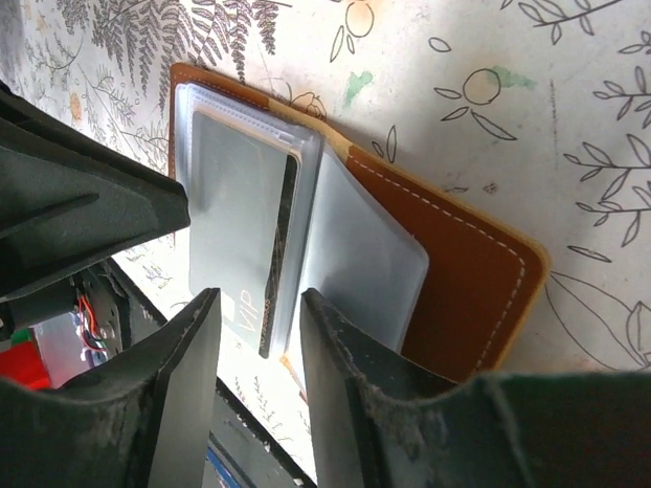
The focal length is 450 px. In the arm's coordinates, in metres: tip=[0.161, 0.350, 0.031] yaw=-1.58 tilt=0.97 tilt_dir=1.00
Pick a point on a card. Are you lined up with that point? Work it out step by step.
Card: pixel (277, 254)
Spot straight below the gripper: (305, 278)
Offset right in the image: about -0.010 m
Offset up in the image: about 0.007 m
Image right, in the arm's axes = (cos(yaw), sin(yaw)) = (cos(-1.58), sin(-1.58)) = (-0.009, -1.000)
Image up, in the arm's axes = (-sin(yaw), cos(yaw)) = (1.000, -0.009)
Move = offset right * image right + offset up * image up = -0.010 * (-0.009, -1.000) + 0.007 * (1.000, -0.009) = (0.007, 0.010) m
Target = tip + move = (0.161, 0.350) + (0.007, 0.010) = (0.168, 0.360) m
Distance to move = sqrt(0.007^2 + 0.010^2) = 0.012 m
Lined up (within 0.02 m)? 0.012 < 0.02, so yes
